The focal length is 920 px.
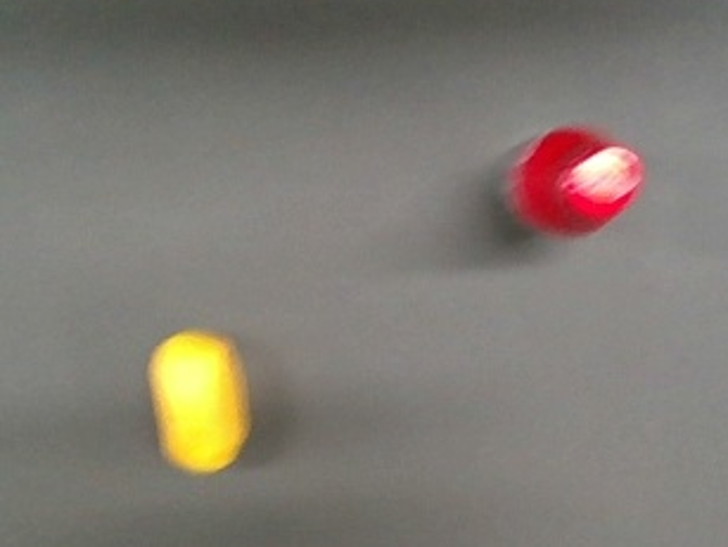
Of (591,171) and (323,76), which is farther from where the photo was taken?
(323,76)

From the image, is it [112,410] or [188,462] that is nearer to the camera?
[188,462]

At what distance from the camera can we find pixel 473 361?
547 millimetres

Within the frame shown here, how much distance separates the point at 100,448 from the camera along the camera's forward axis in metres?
0.562

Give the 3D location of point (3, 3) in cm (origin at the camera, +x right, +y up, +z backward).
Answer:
(-20.2, 15.1, -54.2)

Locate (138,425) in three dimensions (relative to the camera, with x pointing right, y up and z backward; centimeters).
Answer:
(-13.6, -9.3, -56.0)

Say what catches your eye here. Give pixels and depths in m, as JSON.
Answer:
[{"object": "coke bottle", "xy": [575, 181], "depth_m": 0.355}]

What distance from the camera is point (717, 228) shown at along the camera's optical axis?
0.533m

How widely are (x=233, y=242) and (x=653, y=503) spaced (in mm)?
302

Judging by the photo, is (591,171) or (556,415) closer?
(591,171)

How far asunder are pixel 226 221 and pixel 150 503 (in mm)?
181

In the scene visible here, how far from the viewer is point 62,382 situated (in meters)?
0.560

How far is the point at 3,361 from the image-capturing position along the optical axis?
0.561 metres

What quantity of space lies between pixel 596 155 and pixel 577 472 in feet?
0.854

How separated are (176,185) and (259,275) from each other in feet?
0.231

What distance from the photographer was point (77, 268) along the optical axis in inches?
21.77

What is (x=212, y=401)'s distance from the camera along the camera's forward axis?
20.22 inches

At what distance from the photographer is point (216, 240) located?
548 mm
